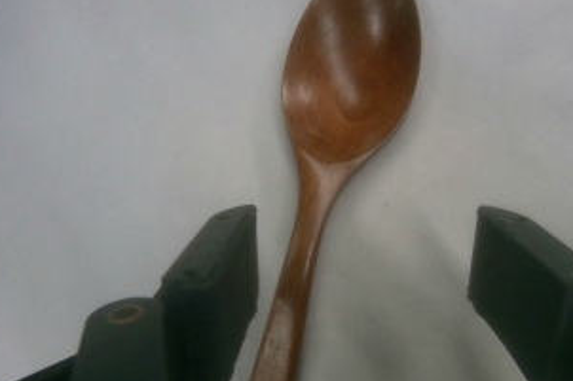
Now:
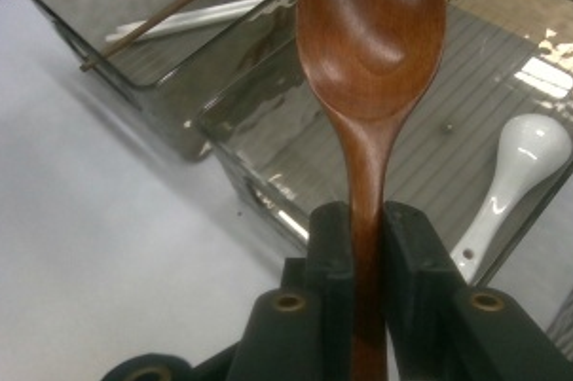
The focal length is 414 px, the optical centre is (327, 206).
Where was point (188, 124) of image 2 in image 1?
out of view
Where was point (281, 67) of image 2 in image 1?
out of view
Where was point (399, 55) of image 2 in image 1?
moved
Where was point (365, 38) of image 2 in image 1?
moved
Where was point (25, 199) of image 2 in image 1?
out of view
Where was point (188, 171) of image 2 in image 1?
out of view
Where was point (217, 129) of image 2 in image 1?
out of view
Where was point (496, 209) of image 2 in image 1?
out of view
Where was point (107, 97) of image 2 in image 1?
out of view
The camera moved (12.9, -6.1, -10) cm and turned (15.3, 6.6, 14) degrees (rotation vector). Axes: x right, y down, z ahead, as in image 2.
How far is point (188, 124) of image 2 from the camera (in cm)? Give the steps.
Match in image 1: out of view, so can't triangulate
Depth by eye ~ 25.2 cm
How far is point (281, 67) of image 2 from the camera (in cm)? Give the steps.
Match in image 1: out of view, so can't triangulate
Depth by eye ~ 22.9 cm
